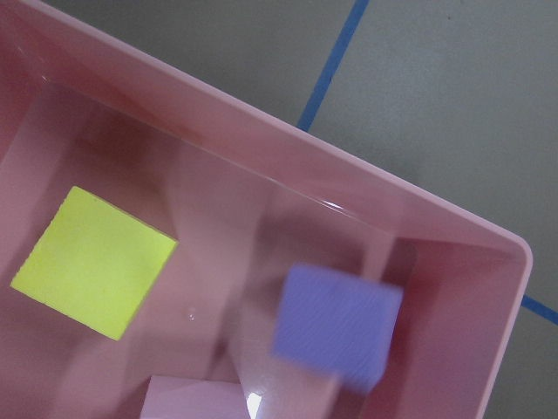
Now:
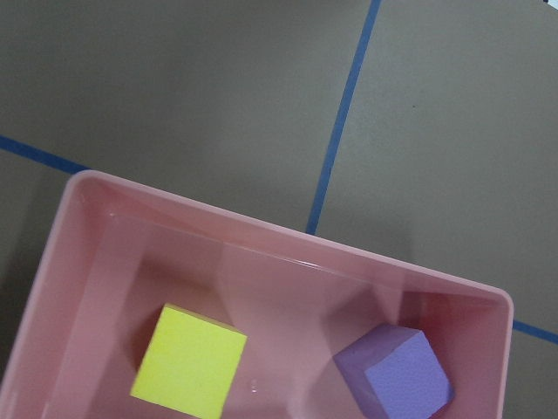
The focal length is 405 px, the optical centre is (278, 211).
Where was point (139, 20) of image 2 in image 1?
out of view
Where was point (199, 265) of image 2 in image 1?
[145, 161]
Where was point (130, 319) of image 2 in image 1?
[51, 209]
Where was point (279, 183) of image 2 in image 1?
[263, 81]
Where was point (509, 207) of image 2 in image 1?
[549, 163]
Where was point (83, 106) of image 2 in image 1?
out of view
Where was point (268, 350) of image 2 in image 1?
[215, 277]
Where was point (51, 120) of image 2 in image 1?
out of view
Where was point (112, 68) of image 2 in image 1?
out of view
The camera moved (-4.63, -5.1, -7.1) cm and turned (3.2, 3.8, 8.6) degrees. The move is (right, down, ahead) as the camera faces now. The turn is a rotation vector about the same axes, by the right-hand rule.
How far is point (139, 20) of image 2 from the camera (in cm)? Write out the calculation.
In image 1: out of view, so can't triangulate
Depth ≈ 36.9 cm
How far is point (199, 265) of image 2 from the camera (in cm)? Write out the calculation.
In image 1: (145, 161)
Lens distortion: small
With the camera's turn undone = (145, 161) rotated by (-3.2, -3.8, -8.6) degrees = (111, 206)
Shift in x = 111 - 199 = -88 px
Pixels from centre = 111 - 278 = -167 px
Depth = (focal length * move right - pixels from centre * move ahead) / shift = (405 * (-4.63) - (-167) * (-7.1)) / (-88) = (-1875.15 - 1185.7) / (-88) = -3060.85 / (-88) = 34.8 cm
